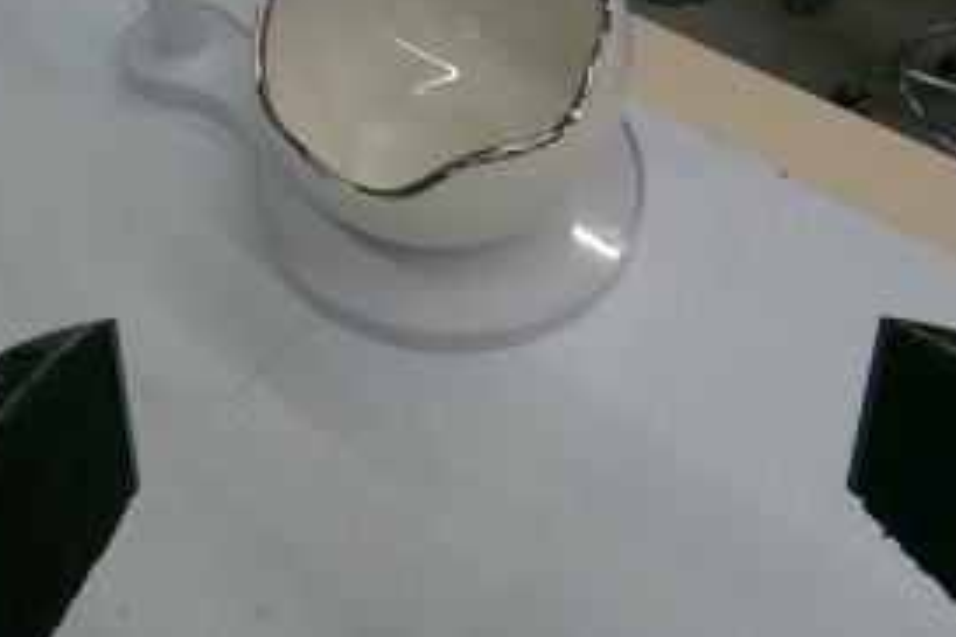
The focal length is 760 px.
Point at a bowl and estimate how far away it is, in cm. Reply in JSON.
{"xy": [442, 29], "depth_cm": 31.5}
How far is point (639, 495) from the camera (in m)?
0.273
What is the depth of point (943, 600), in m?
0.258
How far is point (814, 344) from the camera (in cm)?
30.4
